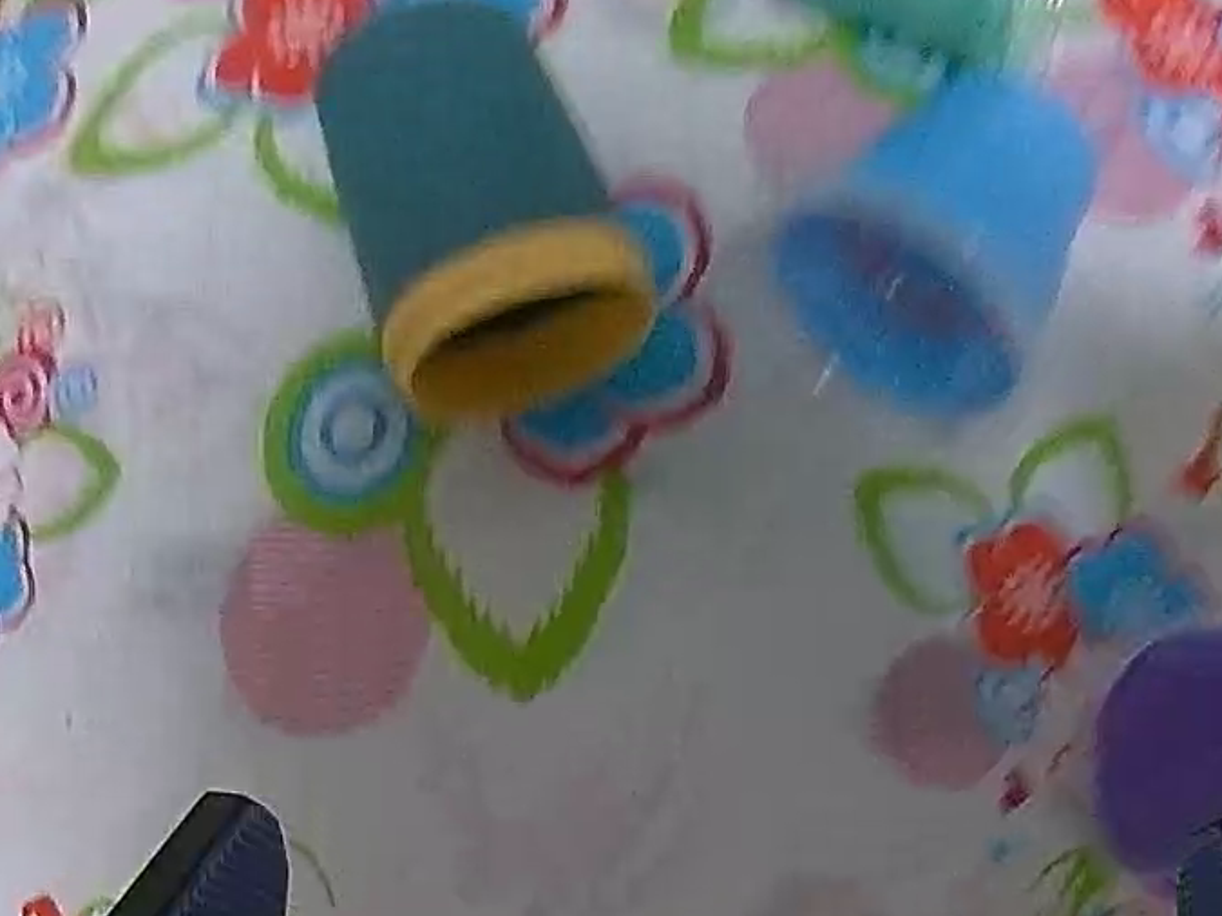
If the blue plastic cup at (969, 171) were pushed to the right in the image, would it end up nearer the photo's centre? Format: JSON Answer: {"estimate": "no"}
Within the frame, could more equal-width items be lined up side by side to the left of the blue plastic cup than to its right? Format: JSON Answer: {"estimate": "yes"}
